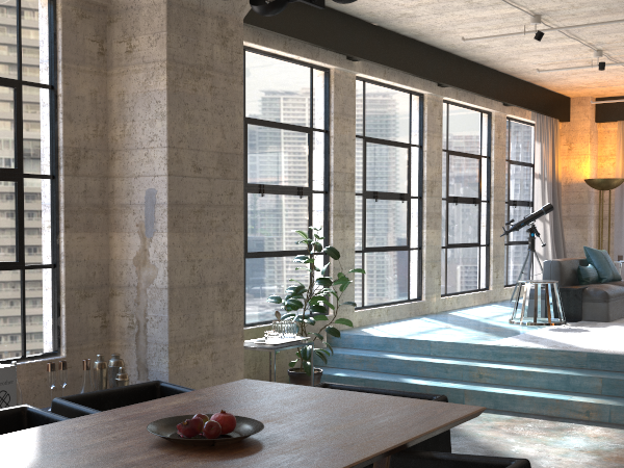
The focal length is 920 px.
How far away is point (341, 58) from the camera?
9557 millimetres

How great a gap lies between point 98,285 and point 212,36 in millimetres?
2031

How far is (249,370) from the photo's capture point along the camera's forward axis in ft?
27.2

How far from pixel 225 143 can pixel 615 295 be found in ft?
18.9

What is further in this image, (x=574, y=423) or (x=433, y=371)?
(x=433, y=371)

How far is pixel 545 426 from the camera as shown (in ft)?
23.5

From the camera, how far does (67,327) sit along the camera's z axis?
6.41 metres

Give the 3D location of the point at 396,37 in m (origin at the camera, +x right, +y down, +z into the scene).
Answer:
(0.92, -2.13, 10.27)

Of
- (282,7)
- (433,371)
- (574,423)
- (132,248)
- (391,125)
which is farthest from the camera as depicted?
(391,125)

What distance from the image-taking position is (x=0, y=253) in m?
6.00

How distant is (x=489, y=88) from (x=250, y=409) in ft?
31.0

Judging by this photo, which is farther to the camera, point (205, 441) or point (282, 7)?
point (282, 7)

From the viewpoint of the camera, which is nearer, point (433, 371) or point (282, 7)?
point (282, 7)

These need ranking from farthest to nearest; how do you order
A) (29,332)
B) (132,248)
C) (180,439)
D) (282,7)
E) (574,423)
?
(574,423) → (132,248) → (29,332) → (282,7) → (180,439)

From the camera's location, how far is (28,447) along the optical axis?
3186 millimetres

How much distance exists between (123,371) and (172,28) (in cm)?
242

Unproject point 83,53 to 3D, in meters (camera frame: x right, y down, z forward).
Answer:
(-1.63, -1.29, 6.56)

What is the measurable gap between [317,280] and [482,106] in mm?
5601

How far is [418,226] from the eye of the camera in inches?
451

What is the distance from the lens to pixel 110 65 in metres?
6.75

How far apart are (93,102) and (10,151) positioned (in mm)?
805

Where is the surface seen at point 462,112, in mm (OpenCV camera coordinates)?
(1992, -1608, 12554)

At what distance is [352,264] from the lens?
9.90 meters
